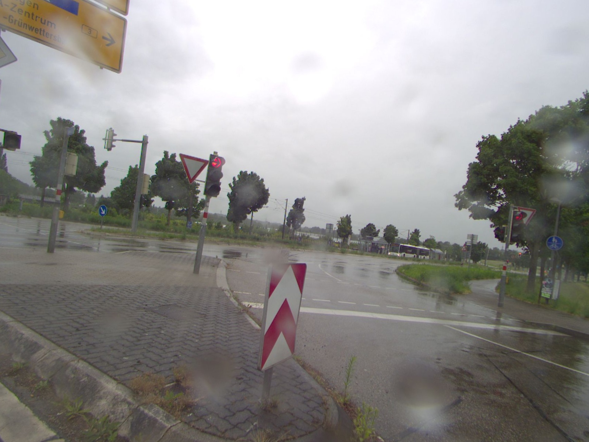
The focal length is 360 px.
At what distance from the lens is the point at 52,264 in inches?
336

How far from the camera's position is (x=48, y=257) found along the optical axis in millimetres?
9511

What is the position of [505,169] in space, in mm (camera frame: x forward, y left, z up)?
(16940, -9960, 2355)

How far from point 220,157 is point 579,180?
15.0 meters

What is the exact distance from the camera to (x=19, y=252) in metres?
9.77

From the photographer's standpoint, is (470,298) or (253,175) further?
(253,175)

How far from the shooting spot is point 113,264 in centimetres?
984

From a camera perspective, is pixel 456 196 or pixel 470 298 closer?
pixel 470 298

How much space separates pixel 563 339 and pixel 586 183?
10.0 meters

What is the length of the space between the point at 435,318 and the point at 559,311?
8998 millimetres

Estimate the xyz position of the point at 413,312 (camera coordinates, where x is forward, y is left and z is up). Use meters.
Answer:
(9.34, -3.10, -2.30)

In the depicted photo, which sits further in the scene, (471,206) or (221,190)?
(471,206)

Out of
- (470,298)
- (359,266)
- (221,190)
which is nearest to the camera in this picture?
(221,190)

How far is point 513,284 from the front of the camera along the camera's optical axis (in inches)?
865

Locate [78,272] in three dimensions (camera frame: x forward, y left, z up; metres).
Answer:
(7.97, 4.67, -1.08)

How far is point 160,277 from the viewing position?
29.6 feet

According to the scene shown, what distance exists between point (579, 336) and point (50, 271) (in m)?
12.9

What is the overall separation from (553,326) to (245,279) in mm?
9011

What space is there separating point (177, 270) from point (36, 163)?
109 feet

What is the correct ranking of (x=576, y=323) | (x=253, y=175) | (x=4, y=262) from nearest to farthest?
(x=4, y=262) → (x=576, y=323) → (x=253, y=175)

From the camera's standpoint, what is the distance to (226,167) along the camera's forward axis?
408 inches

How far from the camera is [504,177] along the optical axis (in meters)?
18.4

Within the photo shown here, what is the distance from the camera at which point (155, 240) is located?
20.8 meters
